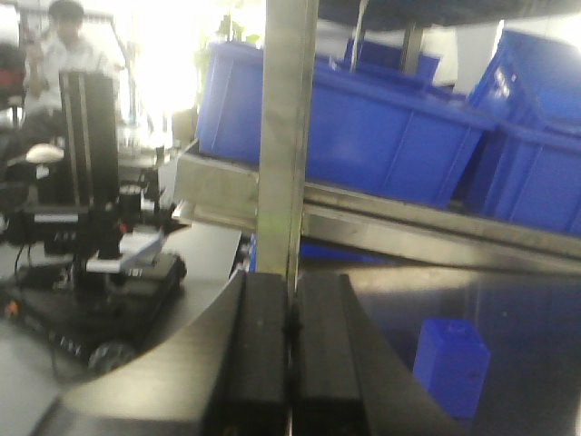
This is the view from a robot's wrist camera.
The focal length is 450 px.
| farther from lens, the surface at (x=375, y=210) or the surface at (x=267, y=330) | surface at (x=375, y=210) |
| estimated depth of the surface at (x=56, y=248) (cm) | 124.6 |
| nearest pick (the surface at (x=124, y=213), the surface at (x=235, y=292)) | surface at (x=235, y=292) |
